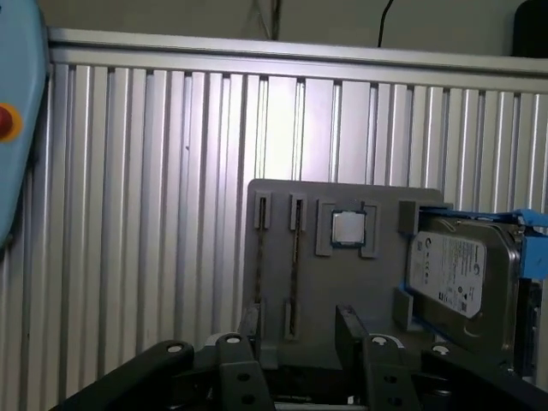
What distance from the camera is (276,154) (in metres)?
0.357

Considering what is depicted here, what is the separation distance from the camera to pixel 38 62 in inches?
12.53

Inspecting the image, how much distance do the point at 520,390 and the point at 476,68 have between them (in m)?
0.372

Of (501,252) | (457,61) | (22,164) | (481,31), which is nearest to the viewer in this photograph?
(501,252)

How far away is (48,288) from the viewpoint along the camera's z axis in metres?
0.356

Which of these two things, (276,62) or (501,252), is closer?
(501,252)

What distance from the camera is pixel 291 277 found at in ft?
1.151

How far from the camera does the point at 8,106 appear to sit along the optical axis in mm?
314

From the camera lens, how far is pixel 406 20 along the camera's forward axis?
3.658 feet

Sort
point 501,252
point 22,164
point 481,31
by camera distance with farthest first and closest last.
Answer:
point 481,31
point 22,164
point 501,252

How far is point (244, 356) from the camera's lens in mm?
99

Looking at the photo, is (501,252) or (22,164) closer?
(501,252)

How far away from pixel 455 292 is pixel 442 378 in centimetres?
19.2

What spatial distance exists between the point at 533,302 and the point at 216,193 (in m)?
0.278

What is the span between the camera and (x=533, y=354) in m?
0.211

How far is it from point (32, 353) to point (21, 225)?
0.445 feet

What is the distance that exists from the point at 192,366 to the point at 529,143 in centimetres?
42.1

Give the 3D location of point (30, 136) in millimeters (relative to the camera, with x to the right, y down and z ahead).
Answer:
(-237, -71, 325)

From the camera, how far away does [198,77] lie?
1.153 feet

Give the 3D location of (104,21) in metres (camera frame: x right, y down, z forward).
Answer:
(-0.532, -0.589, 1.049)

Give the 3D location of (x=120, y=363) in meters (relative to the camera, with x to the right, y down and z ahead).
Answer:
(-0.164, 0.163, 0.356)

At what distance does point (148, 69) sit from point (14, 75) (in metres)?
0.120

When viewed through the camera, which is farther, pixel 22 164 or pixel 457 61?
pixel 457 61
